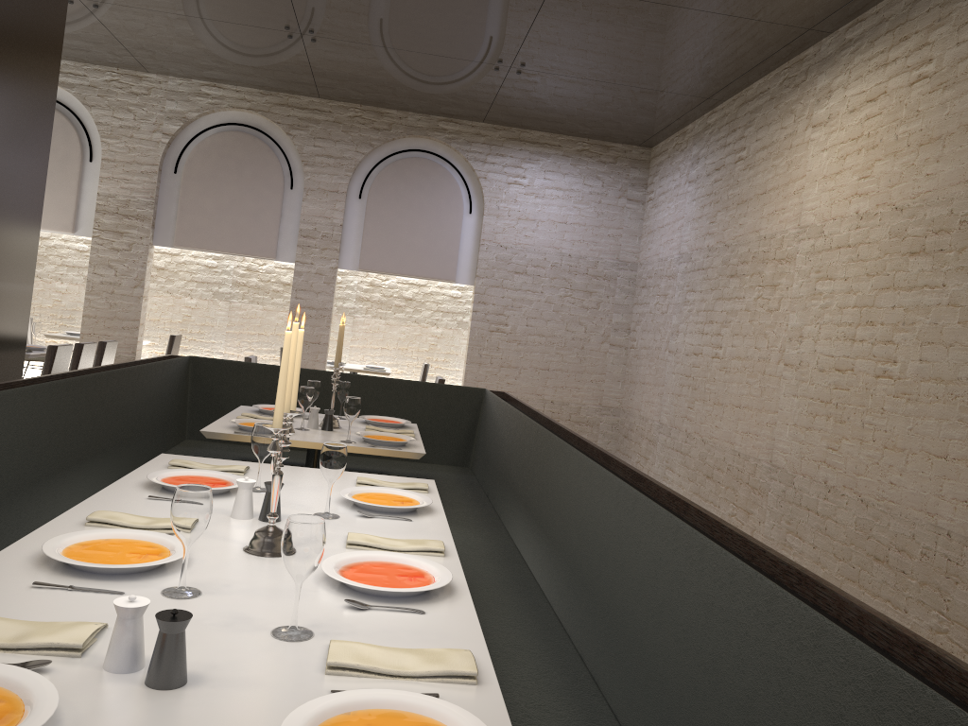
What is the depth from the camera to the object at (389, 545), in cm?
239.0
